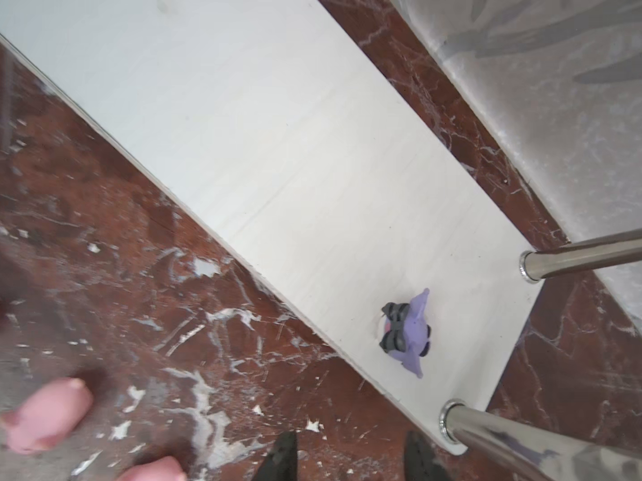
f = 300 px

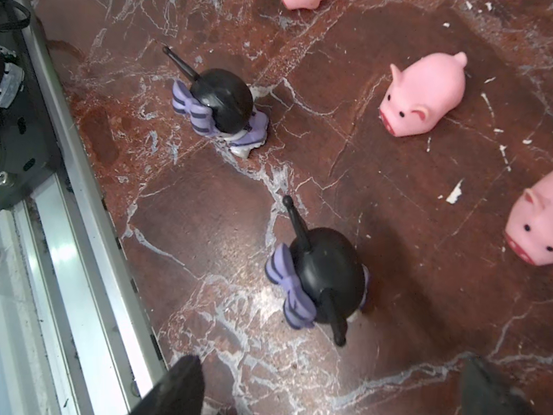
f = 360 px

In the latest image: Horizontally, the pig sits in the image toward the right.
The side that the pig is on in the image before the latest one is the left.
